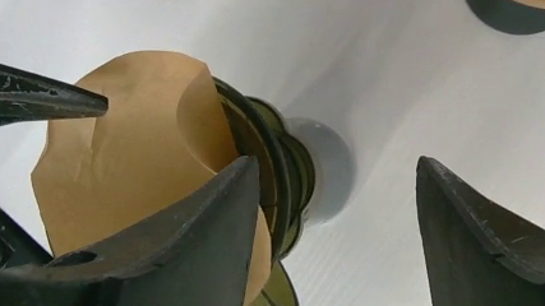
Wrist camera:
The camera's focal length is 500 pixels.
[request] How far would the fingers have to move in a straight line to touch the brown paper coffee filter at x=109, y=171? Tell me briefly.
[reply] 7.8 cm in a straight line.
